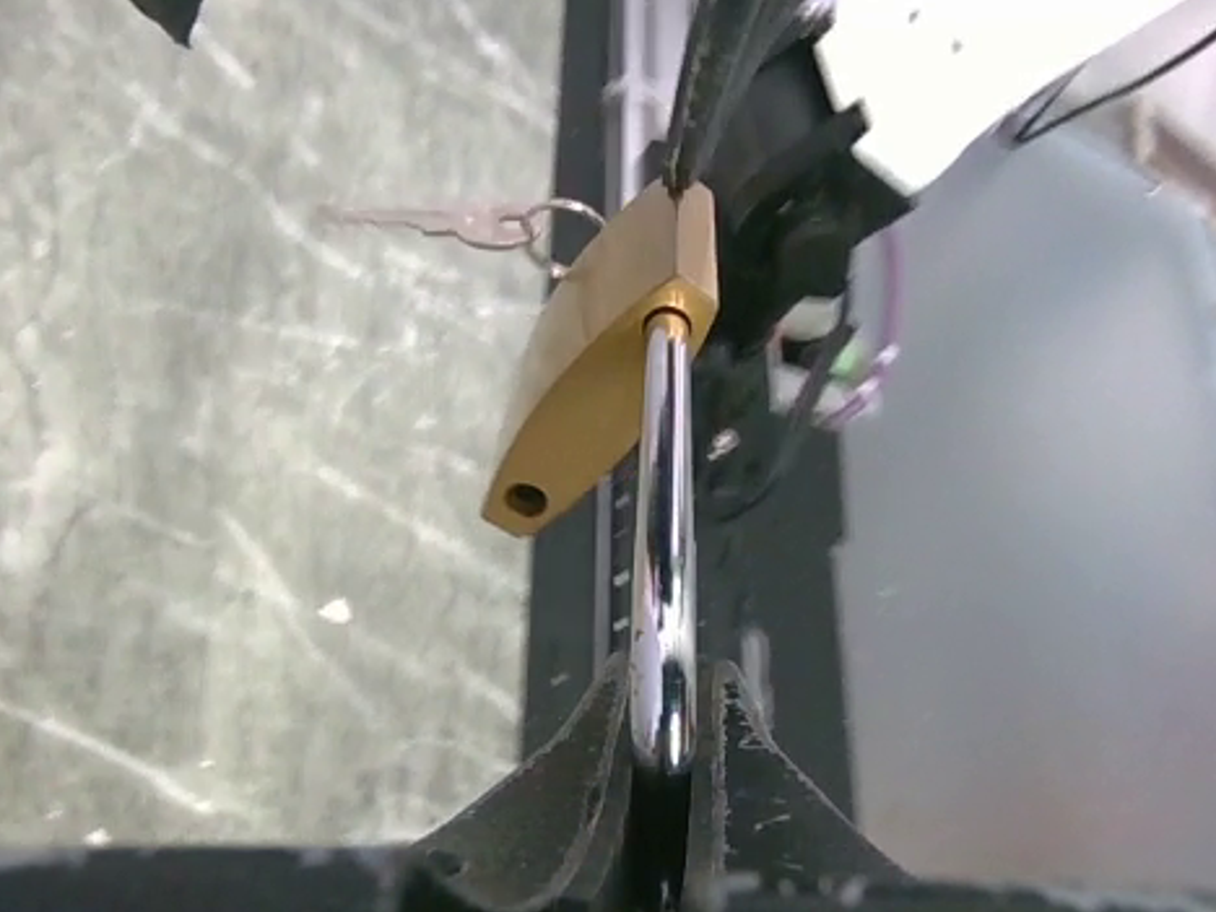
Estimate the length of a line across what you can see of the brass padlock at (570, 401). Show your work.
True size ~ 6.7 cm
Edge pixels: (492, 520), (709, 193)
Size in the image = sqrt((709 - 492)**2 + (520 - 193)**2) = 392 px
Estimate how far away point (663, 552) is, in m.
0.120
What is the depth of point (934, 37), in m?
0.360
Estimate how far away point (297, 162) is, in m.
0.437
